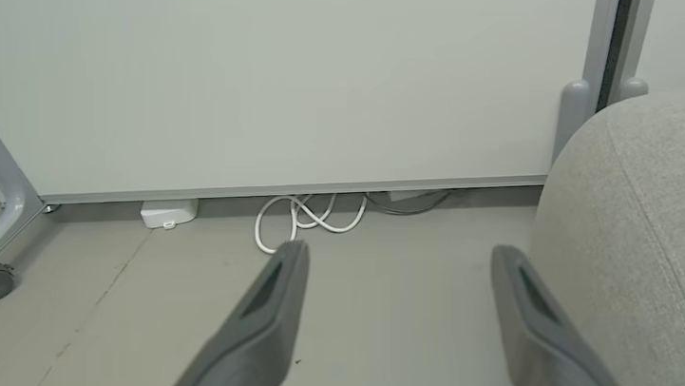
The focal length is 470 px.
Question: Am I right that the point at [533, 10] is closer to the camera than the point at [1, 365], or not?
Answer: yes

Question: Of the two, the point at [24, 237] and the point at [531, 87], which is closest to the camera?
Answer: point at [531, 87]

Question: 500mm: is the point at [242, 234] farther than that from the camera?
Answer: yes

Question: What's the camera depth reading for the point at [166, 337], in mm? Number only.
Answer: 687

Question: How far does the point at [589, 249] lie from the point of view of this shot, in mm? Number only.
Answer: 304

